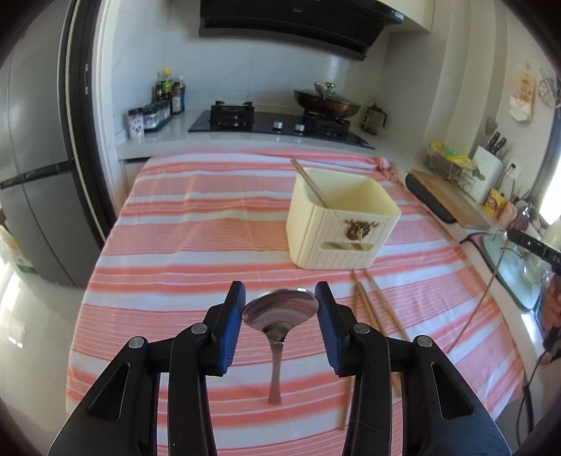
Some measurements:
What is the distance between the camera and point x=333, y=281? 34.1 centimetres.
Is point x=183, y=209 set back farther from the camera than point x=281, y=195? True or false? False.
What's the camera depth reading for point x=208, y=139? 60.6 centimetres.
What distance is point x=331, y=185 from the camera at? 38.7 centimetres.
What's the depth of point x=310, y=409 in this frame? 18.8 centimetres.
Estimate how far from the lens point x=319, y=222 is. 29.0 centimetres.
